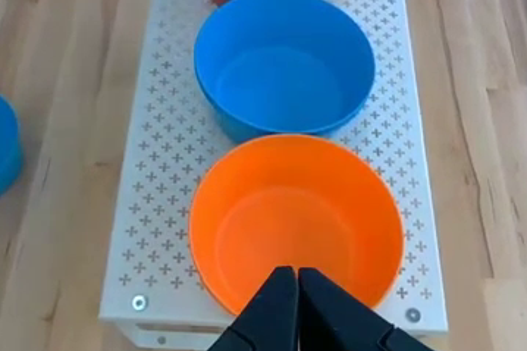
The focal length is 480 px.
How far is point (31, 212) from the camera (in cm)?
44.8
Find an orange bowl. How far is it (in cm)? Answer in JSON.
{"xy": [295, 207], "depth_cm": 29.5}
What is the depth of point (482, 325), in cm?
44.3
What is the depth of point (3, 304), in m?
0.412
